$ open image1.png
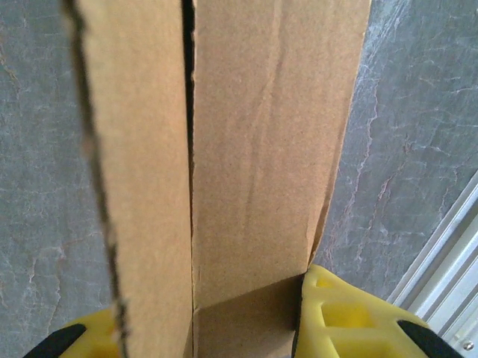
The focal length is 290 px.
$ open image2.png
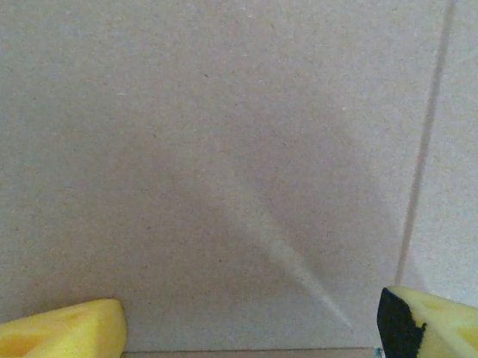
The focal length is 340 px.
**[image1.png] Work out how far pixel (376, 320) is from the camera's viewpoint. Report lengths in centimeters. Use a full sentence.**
Relative to the camera, pixel (376, 320) sits at a depth of 6 centimetres.

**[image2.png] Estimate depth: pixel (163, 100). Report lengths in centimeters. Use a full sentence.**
Looking through the camera, pixel (163, 100) is about 9 centimetres away.

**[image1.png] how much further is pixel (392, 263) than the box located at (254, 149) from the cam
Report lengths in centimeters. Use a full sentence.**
From the viewpoint, pixel (392, 263) is farther than the box located at (254, 149) by approximately 20 centimetres.

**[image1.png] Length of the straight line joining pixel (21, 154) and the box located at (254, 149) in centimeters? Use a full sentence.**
The Euclidean distance from pixel (21, 154) to the box located at (254, 149) measures 20 centimetres.

